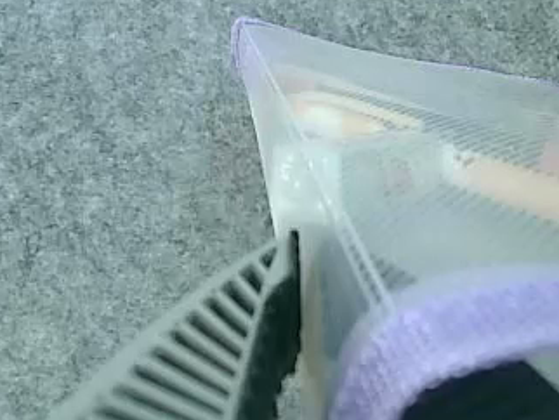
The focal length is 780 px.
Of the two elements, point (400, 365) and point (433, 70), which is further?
point (433, 70)

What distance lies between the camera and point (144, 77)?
0.973ft

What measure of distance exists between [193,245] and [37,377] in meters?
0.07

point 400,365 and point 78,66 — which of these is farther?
point 78,66

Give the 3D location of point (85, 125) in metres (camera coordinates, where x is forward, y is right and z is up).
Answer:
(0.296, -0.071, 0.031)

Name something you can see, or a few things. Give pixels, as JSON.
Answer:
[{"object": "pouch wall", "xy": [545, 181]}]

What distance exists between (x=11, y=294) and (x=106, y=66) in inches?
3.44

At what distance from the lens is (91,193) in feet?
0.97

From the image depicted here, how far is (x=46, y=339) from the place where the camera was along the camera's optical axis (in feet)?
0.96

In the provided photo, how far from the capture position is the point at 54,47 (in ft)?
0.98

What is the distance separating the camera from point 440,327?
9.8 cm

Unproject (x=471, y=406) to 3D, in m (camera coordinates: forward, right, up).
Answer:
(0.094, 0.023, -0.023)

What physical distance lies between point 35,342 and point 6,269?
0.03 metres

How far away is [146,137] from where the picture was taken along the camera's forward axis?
295 mm

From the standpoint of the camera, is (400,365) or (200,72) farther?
(200,72)

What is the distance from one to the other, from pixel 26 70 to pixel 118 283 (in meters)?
0.09

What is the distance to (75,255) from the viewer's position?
29.3 centimetres

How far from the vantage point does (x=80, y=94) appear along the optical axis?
0.974 ft
